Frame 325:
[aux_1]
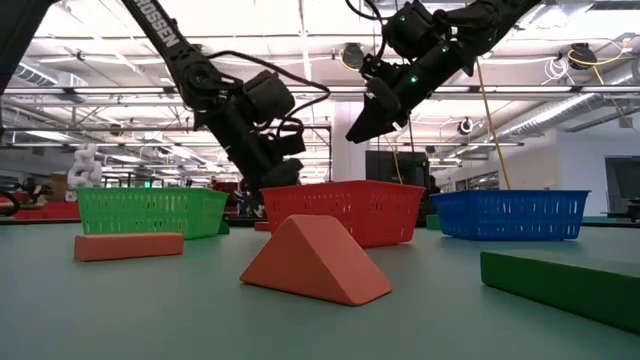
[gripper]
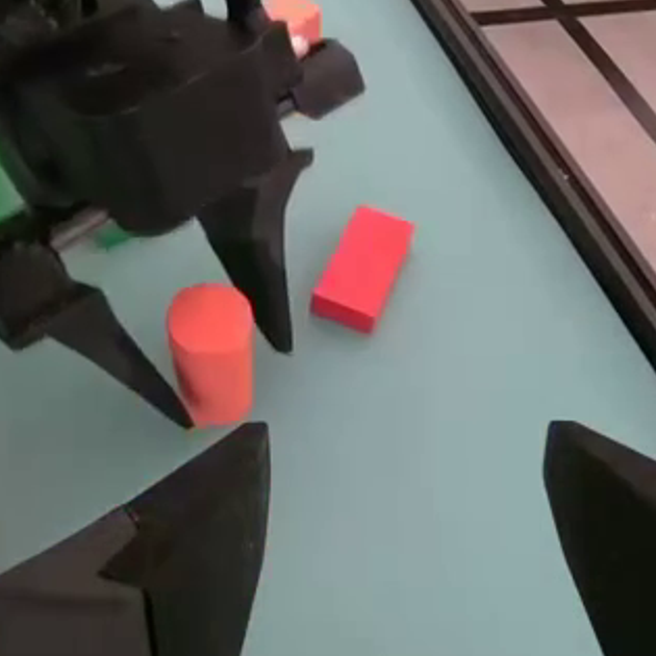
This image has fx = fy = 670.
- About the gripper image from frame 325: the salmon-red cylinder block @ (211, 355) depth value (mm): 218
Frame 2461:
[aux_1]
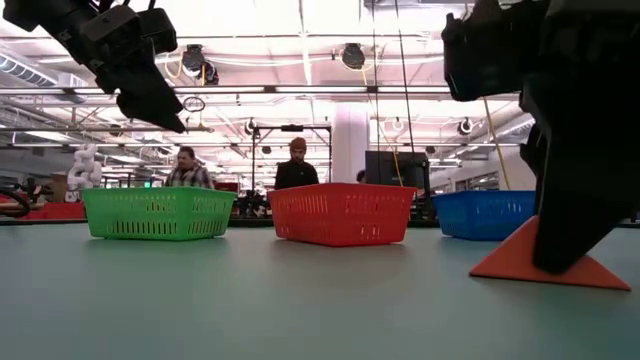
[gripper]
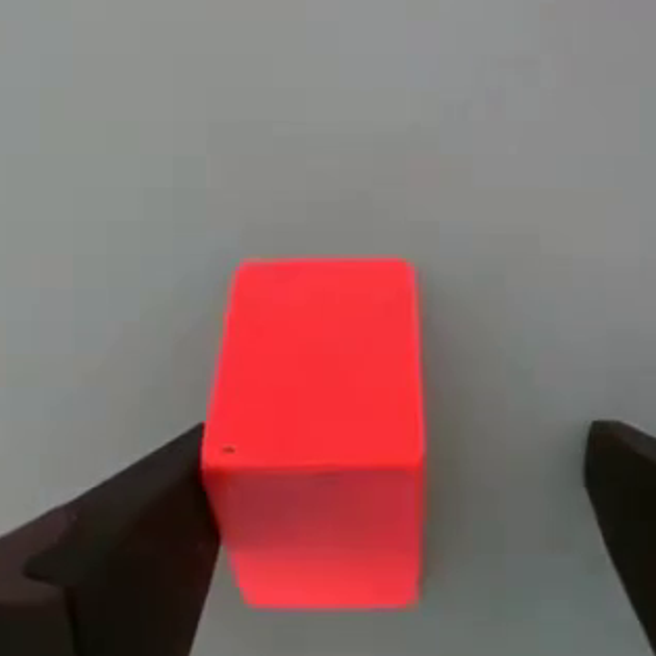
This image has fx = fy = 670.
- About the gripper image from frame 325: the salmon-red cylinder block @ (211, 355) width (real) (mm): 27
